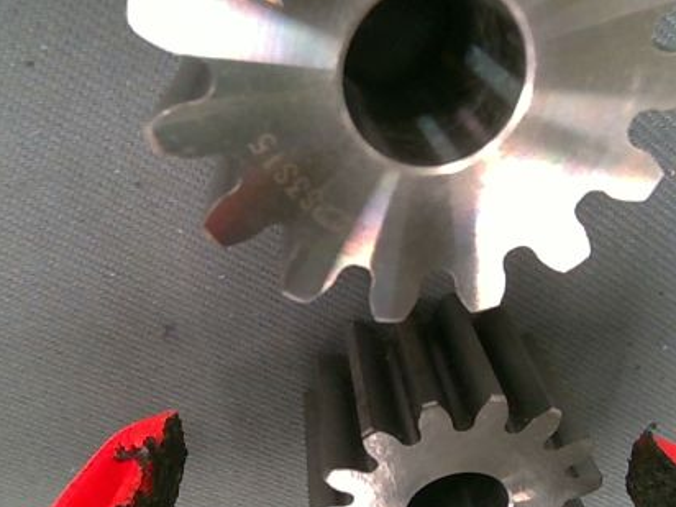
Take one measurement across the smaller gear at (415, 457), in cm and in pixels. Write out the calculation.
Real size ≈ 3.7 cm
Edge pixels: (308, 487), (560, 417)
Size in the image = √((560 − 308)² + (487 − 417)²) = 262 px
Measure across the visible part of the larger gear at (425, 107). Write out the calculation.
Real size ≈ 4.6 cm
Edge pixels: (164, 107), (675, 107)
Size in the image = 675 − 164 = 511 px
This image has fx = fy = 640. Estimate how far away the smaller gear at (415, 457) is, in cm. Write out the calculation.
Depth = focal length × real size / size in the image = 640 × 3.7 / 262 = 9.0 cm
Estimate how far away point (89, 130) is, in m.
0.08
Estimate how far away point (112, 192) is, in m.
0.09
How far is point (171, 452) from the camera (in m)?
0.10
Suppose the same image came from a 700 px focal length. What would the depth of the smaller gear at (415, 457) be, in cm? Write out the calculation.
Depth = focal length × real size / size in the image = 700 × 3.7 / 262 = 9.9 cm
